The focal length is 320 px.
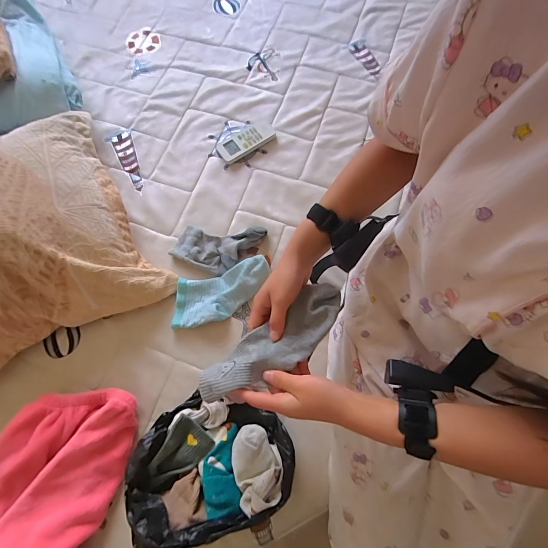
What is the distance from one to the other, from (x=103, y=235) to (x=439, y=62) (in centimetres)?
54.2

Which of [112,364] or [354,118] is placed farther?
[354,118]

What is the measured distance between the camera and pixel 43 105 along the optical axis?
65.2cm

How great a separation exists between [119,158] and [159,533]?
68.9cm

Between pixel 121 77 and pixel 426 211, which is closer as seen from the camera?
pixel 426 211

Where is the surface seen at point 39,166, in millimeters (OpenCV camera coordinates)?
(-407, -187, 549)

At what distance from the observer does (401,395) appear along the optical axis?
35.5 cm

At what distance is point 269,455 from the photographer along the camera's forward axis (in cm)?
46.9

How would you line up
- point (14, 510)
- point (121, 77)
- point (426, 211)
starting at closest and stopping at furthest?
1. point (426, 211)
2. point (14, 510)
3. point (121, 77)

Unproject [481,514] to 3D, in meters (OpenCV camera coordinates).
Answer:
(0.261, 0.302, 0.398)

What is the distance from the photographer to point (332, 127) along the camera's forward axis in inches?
27.61

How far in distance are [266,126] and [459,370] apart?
599 mm

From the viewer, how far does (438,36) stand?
0.22m

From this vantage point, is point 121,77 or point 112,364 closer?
point 112,364

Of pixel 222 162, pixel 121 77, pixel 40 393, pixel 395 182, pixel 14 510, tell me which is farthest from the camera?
pixel 121 77

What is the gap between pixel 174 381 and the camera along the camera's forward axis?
0.55m

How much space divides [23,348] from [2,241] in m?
0.19

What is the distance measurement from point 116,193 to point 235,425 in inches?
18.94

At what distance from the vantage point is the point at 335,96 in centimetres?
72.9

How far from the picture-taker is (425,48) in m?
0.23

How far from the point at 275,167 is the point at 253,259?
0.23m

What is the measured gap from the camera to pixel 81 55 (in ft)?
2.65

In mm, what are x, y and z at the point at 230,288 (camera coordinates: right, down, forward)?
(-79, 27, 577)
